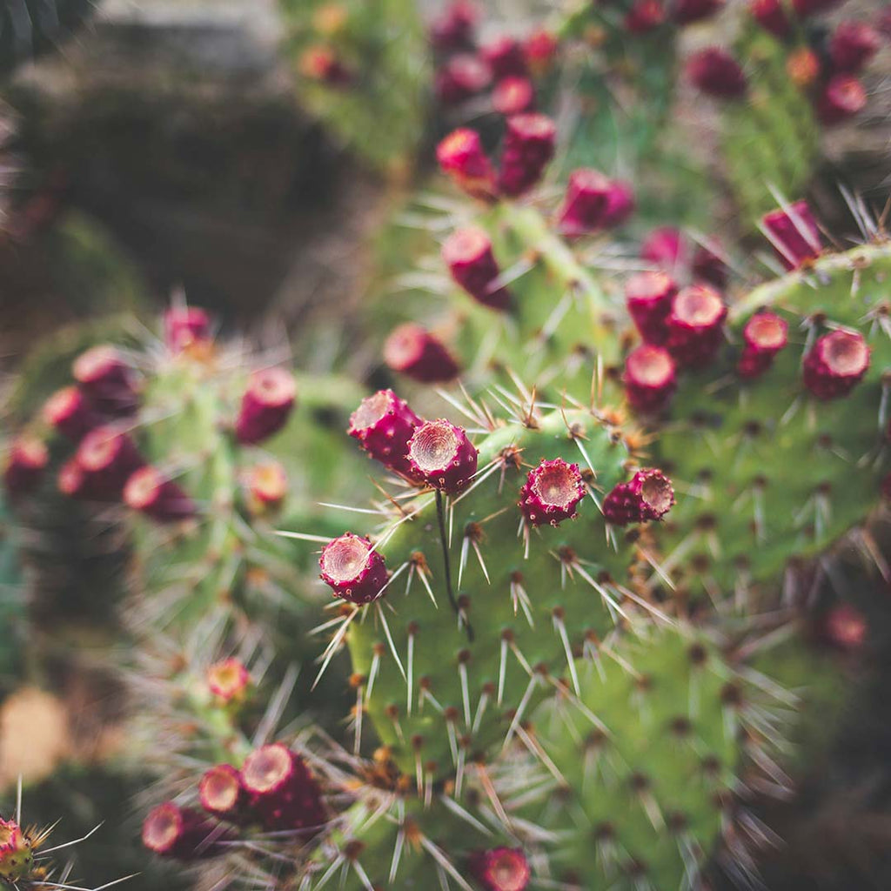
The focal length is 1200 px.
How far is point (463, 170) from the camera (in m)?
0.640
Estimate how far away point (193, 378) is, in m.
0.692
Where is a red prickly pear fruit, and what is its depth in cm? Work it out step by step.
Location: (283, 789)
Opposite edges: (254, 750), (312, 830)
Span in the image = sqrt((312 - 254)^2 + (830 - 750)^2) = 99 px
True span: about 4.4 cm
Distance = focal length * true span / span in the image = 1200 * 4.4 / 99 = 53.3 cm
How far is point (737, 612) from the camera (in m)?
0.683
